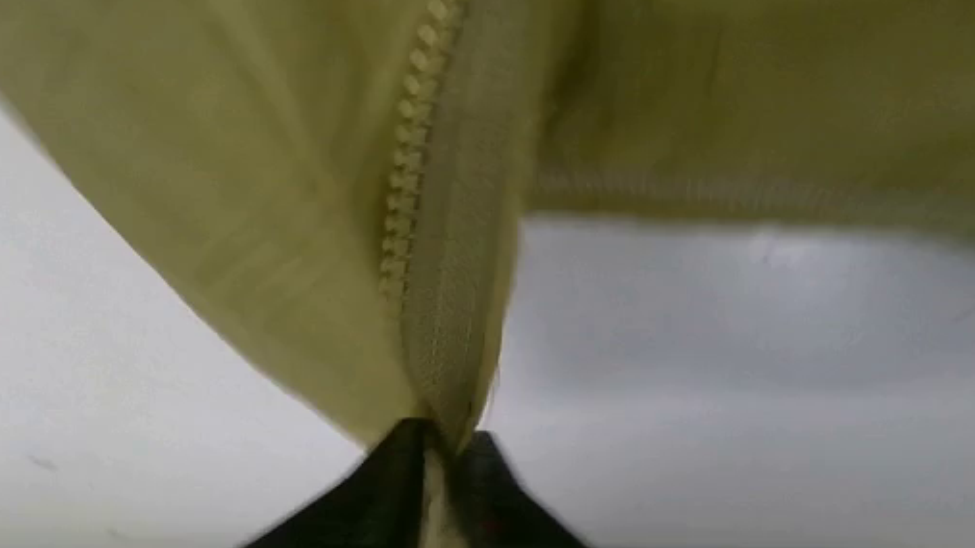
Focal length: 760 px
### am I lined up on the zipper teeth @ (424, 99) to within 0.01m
No

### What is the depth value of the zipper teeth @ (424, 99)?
Approx. 0.167m

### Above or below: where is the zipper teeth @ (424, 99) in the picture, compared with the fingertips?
Above

